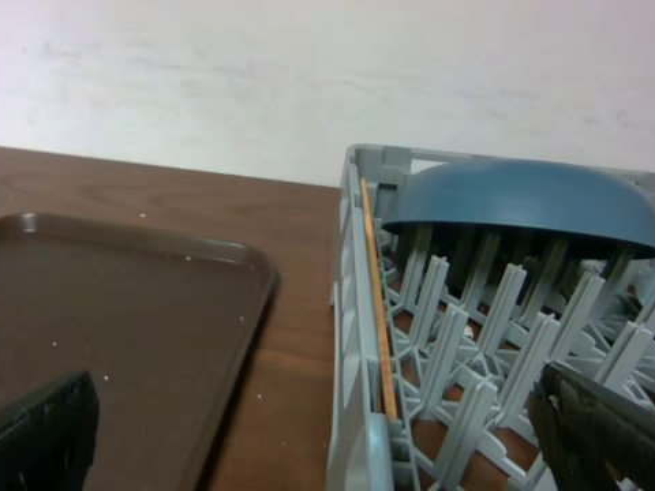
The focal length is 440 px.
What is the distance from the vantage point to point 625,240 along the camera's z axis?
0.259 metres

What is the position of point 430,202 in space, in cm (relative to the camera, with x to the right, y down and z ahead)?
(6.9, -2.9, 30.2)

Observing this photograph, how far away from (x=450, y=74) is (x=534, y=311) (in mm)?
310

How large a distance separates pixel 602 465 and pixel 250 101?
0.566 meters

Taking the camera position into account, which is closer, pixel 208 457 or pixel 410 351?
pixel 208 457

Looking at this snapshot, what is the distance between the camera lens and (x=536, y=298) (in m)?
0.374

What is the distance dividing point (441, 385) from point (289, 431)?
0.100 m

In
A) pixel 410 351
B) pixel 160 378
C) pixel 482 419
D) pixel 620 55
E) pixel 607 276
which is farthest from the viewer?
pixel 620 55

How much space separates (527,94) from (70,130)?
618mm

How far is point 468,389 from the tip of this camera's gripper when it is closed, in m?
0.149

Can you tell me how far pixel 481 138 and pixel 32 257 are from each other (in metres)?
0.528

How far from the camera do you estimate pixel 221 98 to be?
1.891ft

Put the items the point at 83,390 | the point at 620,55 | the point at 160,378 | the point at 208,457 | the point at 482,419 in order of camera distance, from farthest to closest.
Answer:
the point at 620,55 > the point at 160,378 > the point at 208,457 > the point at 482,419 > the point at 83,390

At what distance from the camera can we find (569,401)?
0.085 m

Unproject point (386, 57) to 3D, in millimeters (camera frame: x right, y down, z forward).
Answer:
(72, -228, 539)

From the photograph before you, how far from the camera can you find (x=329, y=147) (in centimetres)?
59.9

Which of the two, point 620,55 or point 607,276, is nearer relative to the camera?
point 607,276

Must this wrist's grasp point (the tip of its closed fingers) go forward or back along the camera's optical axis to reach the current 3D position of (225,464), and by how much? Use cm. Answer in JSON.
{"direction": "forward", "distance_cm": 16.1}

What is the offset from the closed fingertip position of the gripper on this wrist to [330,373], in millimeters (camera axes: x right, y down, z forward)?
(7, 60, 234)

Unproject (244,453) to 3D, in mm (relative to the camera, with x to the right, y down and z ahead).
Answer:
(-50, 125, 263)

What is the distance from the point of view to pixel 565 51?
1.710ft

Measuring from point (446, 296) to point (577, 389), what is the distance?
31.2cm

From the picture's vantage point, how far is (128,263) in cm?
41.2

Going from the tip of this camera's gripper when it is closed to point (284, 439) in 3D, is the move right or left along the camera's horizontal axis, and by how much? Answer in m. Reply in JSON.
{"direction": "left", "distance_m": 0.022}

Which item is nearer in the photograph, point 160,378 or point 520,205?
point 520,205

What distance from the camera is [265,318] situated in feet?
1.218

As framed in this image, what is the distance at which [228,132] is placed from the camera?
0.600 m
